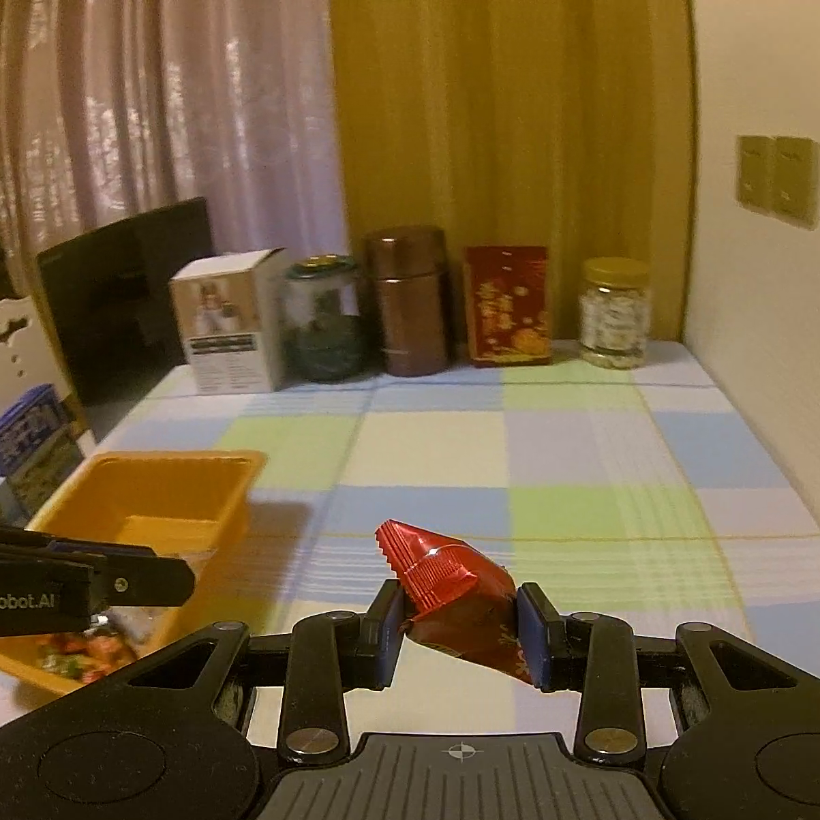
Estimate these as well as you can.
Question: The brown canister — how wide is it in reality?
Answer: 3.6 inches

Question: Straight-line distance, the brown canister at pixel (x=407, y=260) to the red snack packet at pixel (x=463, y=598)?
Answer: 22.3 inches

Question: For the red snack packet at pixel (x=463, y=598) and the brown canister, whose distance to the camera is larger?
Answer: the brown canister

